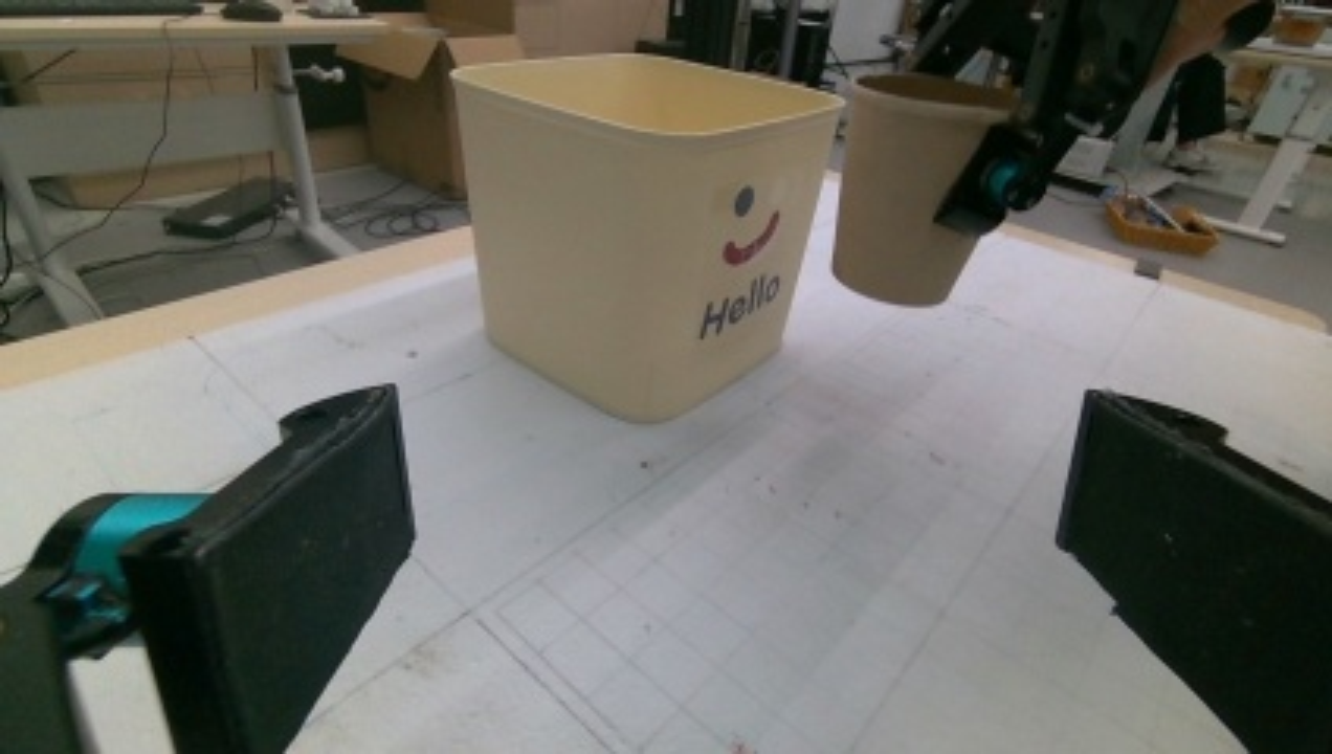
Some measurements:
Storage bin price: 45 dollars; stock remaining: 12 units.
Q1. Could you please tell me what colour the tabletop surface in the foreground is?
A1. White, with faint lines

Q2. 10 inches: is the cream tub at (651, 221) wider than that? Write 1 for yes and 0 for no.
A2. 0

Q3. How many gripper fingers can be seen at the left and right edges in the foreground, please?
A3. Two

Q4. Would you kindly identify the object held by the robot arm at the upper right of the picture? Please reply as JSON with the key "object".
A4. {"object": "brown paper cup"}

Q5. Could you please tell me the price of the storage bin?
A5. 45 dollars

